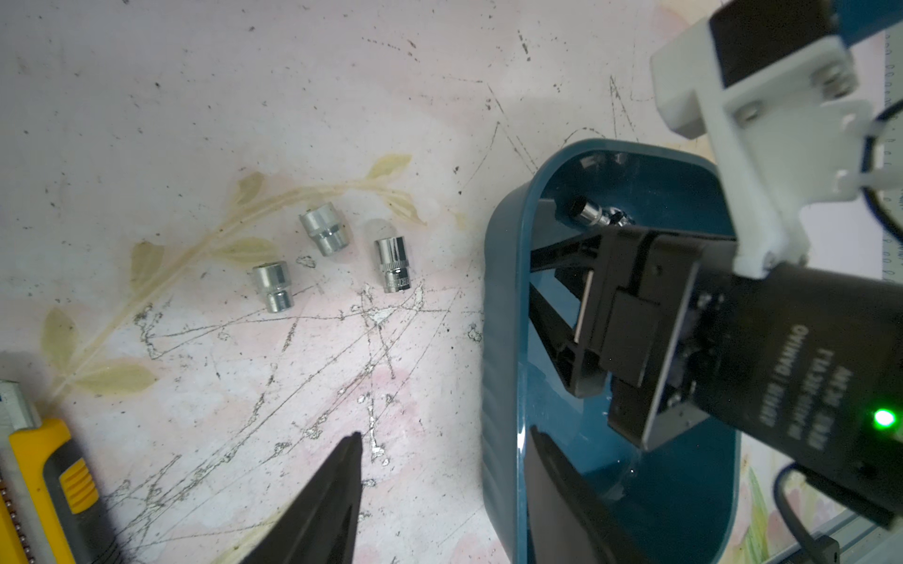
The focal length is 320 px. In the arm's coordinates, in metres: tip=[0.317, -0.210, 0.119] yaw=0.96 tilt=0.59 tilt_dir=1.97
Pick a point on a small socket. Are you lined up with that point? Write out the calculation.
Small socket: pixel (271, 275)
Spot straight below the gripper: (388, 368)
Offset right in the image ≈ -0.060 m
Offset up in the image ≈ 0.052 m
Image right, in the arm's axes = (cos(yaw), sin(yaw)) = (cos(0.96), sin(0.96)) = (0.574, 0.819)
Image up, in the arm's axes = (-sin(yaw), cos(yaw)) = (-0.819, 0.574)
Move = offset right · image right + offset up · image up = -0.060 · (0.574, 0.819) + 0.052 · (-0.819, 0.574) = (-0.077, -0.019) m
New position = tip + move = (0.317, -0.210) + (-0.077, -0.019) = (0.240, -0.229) m
Distance to move = √((-0.077)² + (-0.019)²) = 0.079 m
Lined up (within 0.02 m)? 0.079 ≥ 0.02, so no
